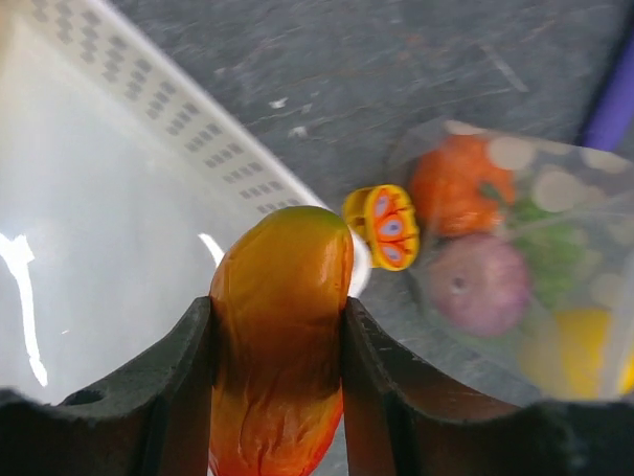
- A curtain drawn sideways across the camera's view hides the purple handle sooner than the purple onion. Was it drawn from the left or right?
- Right
- Would pulling the purple handle to the right bring it closer to the centre of the photo?
- No
- Cutting away the image from the bottom up, is the purple onion gone before the purple handle?
- Yes
- If you covered the half of the photo that does show the purple onion, which half would stay visible, right or left?
- Left
